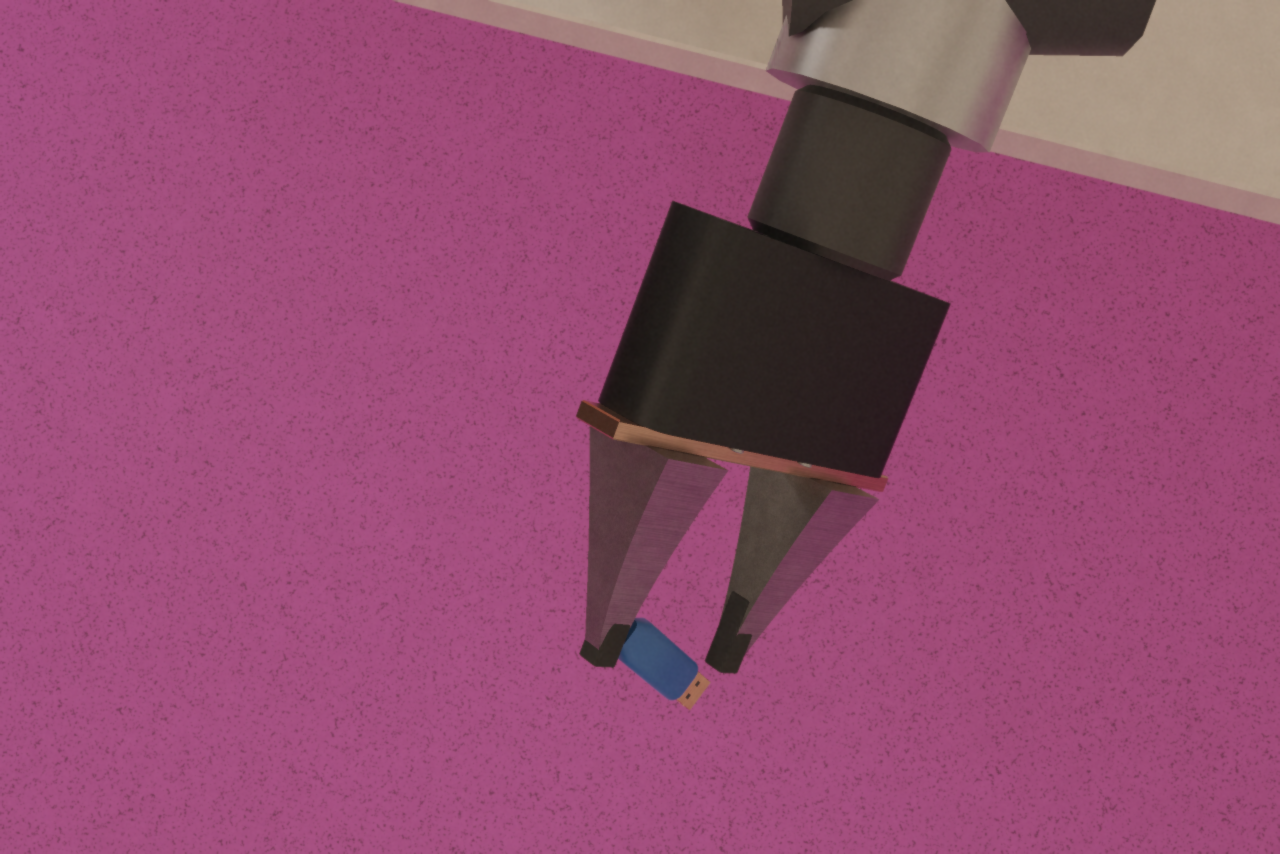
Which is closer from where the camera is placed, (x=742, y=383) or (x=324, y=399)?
(x=742, y=383)

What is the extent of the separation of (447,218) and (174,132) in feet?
1.04

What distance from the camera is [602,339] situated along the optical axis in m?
1.58

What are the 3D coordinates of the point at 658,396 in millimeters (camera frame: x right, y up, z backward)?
(5, 9, -443)

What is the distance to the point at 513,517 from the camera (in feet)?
5.04

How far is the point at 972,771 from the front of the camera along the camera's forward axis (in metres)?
1.46

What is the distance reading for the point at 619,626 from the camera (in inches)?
18.82

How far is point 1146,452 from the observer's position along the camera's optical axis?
5.017 feet

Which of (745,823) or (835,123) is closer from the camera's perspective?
(835,123)

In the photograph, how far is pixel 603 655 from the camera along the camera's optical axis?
18.83 inches

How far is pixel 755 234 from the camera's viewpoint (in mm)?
439

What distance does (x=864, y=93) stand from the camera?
0.44 meters

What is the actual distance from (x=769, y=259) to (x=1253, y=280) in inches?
50.14

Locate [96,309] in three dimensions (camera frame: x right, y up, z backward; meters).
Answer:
(-0.571, 0.123, -1.606)

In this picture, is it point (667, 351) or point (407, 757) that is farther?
point (407, 757)

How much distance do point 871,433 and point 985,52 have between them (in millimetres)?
130

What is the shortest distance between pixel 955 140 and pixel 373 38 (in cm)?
130.5
